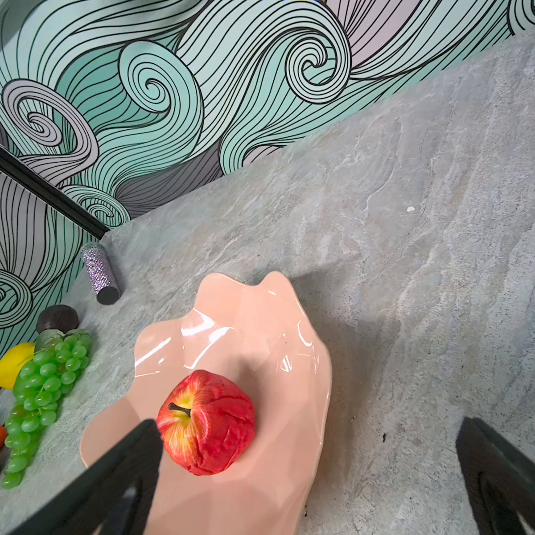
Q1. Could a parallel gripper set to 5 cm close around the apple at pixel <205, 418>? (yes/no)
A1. no

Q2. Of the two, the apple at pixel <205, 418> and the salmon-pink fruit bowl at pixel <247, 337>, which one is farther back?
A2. the salmon-pink fruit bowl

